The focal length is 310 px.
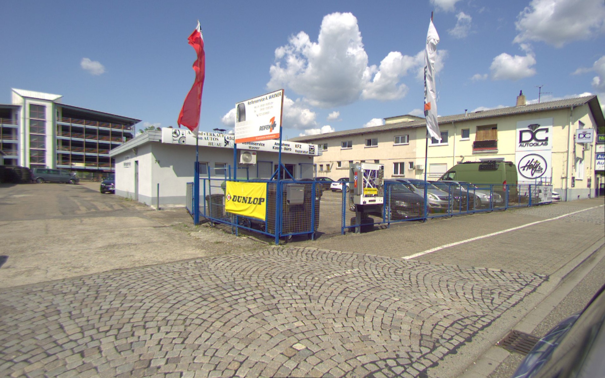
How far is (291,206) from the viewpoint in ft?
22.7

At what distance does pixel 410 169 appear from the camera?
35.0m

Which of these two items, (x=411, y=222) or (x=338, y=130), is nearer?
(x=411, y=222)

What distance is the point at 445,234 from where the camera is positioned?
814cm

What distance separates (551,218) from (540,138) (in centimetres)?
1729

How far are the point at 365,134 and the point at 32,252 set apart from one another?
3753 cm

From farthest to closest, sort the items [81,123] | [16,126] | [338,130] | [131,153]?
[81,123] > [16,126] > [338,130] > [131,153]

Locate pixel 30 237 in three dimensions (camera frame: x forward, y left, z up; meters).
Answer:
(7.34, 6.29, -1.18)

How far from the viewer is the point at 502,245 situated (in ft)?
23.2

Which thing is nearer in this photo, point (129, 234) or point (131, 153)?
point (129, 234)

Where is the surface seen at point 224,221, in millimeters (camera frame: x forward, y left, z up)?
(8478, 2011, -935)

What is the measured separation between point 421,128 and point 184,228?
31.6m

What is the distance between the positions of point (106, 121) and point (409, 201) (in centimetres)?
8414

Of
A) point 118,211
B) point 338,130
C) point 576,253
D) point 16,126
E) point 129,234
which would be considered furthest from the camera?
point 16,126

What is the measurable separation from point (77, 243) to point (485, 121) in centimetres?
3222

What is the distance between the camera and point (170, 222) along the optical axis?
10.1 meters

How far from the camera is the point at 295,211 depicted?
711 cm

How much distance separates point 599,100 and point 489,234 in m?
29.8

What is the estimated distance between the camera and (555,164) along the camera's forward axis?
2514 cm

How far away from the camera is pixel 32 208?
12052 millimetres

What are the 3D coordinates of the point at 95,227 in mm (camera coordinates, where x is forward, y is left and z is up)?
(9054, 5887, -1169)

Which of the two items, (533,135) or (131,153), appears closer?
(131,153)

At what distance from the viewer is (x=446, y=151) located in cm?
3190
